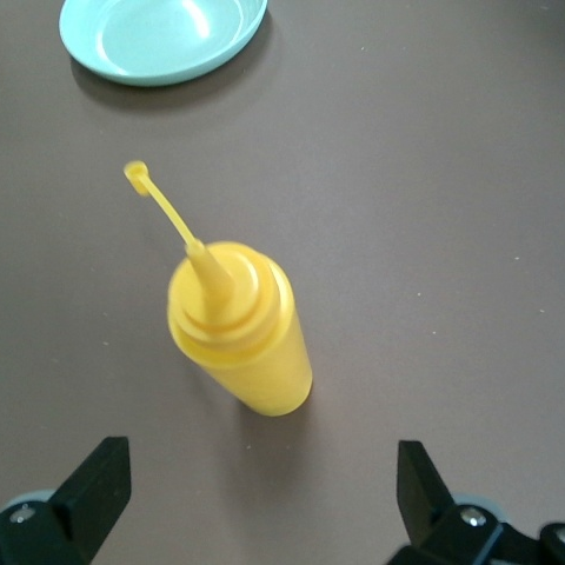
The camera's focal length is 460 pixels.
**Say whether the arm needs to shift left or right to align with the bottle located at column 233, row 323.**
Left, I think.

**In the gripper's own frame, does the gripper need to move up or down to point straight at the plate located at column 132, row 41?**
Move the gripper up.

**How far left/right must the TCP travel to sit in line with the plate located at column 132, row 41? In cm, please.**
That's 14.6 centimetres left.

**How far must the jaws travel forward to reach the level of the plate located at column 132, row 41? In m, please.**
0.304 metres from the fingertips.

